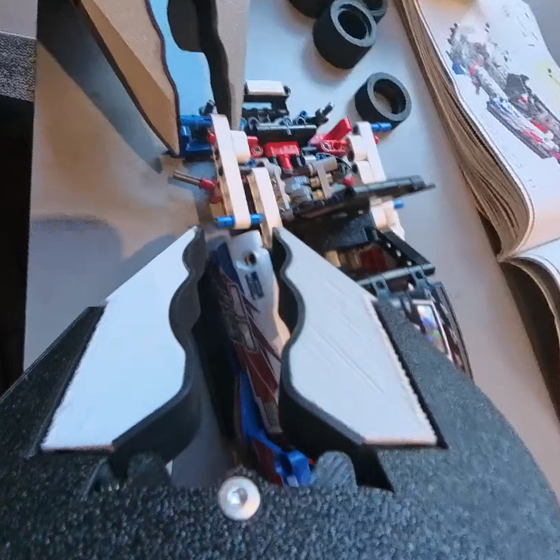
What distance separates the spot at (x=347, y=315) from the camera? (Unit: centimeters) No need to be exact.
9 centimetres
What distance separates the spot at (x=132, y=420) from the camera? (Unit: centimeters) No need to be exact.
6 centimetres
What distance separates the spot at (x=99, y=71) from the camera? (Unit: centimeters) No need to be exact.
20 centimetres
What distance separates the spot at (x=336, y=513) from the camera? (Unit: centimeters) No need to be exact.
5 centimetres
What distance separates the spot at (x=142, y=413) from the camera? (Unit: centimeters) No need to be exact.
7 centimetres
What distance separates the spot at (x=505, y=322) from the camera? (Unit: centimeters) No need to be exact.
30 centimetres
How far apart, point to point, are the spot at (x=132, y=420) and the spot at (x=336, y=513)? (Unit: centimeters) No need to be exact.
4 centimetres
